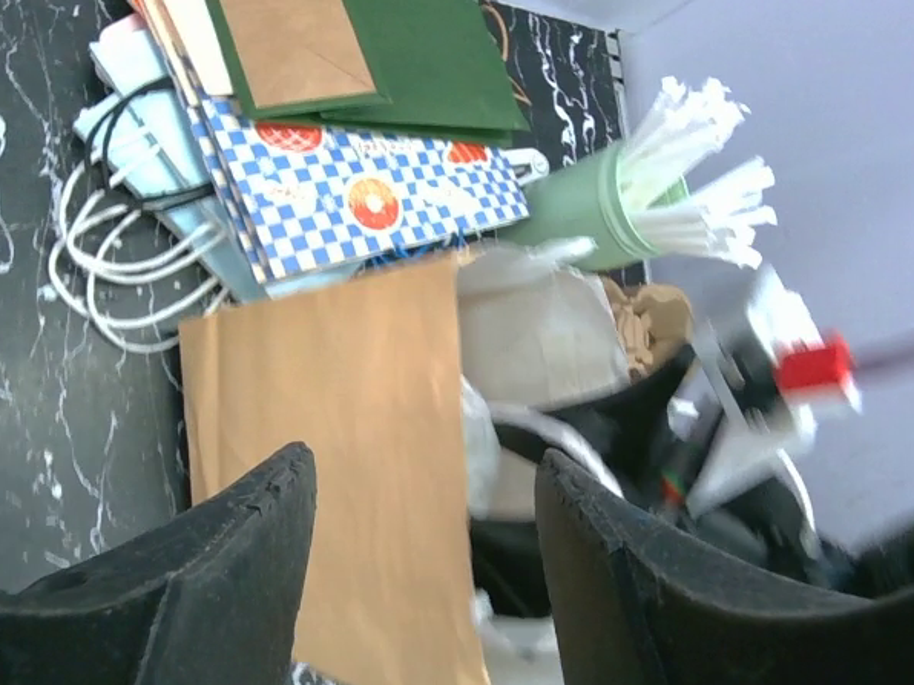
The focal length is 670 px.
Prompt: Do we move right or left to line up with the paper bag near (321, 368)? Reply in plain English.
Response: To bring the tool in line with the paper bag near (321, 368), nudge it left.

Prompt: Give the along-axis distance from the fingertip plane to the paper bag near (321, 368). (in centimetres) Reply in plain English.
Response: Depth-wise, along the approach, the paper bag near (321, 368) lies in front of the fingers by 14cm.

